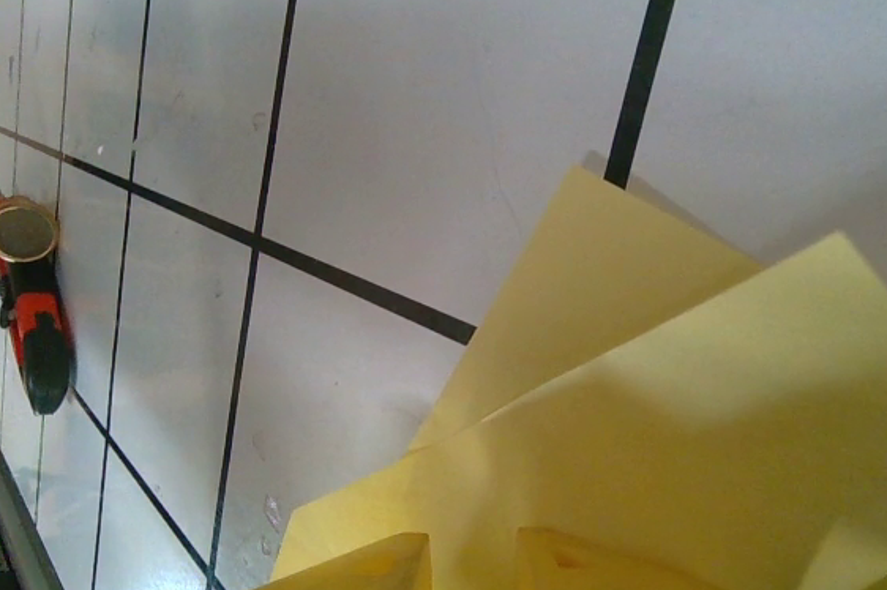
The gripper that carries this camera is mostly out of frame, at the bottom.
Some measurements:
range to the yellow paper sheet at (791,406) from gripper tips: 0.05 m
